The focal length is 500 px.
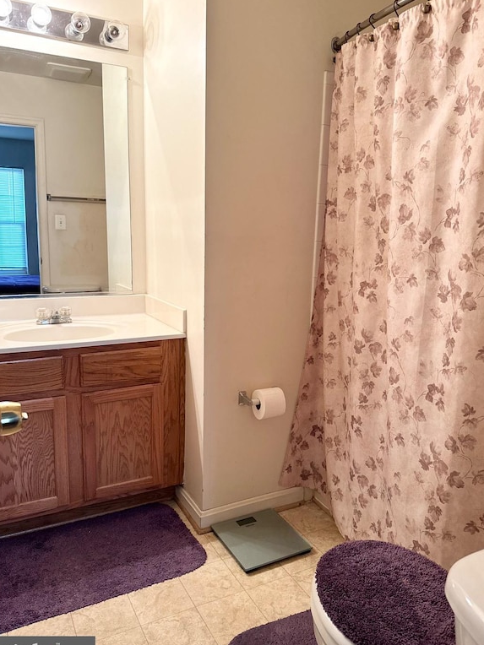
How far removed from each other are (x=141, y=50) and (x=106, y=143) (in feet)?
1.54

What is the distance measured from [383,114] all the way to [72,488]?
1.84 meters

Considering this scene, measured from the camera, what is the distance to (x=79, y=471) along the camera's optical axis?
2.03 meters

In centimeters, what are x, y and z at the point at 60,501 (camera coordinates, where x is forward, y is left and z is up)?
(201, 73, -72)

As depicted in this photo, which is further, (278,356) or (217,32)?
(278,356)

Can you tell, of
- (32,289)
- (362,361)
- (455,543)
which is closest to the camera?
(455,543)

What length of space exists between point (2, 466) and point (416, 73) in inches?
77.8

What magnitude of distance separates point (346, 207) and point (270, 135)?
406 millimetres

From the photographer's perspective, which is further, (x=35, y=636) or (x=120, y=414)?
(x=120, y=414)

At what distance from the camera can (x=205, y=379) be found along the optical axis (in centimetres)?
198

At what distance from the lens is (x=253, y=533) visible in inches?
81.1

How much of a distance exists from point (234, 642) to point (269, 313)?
115 centimetres

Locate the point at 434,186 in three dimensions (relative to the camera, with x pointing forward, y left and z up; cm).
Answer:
(148, -58, 41)

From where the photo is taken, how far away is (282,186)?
197cm

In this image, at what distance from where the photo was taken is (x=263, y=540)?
2016 millimetres

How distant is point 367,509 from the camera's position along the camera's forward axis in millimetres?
1883

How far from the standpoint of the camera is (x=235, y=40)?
1781 millimetres

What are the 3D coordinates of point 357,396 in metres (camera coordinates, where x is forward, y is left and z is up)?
(1.85, -0.43, -0.28)

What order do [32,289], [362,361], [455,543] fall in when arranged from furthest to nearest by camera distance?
1. [32,289]
2. [362,361]
3. [455,543]

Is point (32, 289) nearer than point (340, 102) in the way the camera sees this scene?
No

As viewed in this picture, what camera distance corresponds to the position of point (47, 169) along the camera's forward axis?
7.35 ft

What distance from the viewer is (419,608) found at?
3.69 ft

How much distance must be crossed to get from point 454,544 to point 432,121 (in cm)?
129
